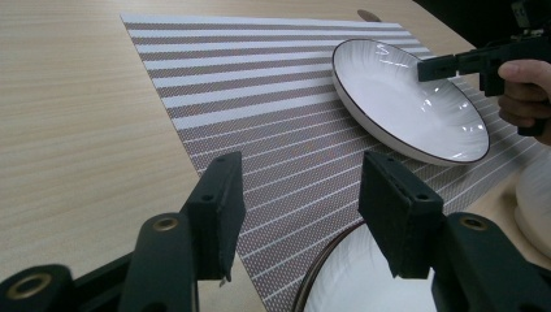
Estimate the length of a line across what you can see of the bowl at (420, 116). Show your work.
Physical size ≈ 17.3 cm
Edges: (334, 52), (480, 159)
Apparent size = √((480 − 334)² + (159 − 52)²) = 181 px
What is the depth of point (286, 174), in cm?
21.1
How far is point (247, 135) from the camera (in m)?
0.223
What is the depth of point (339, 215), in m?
0.205
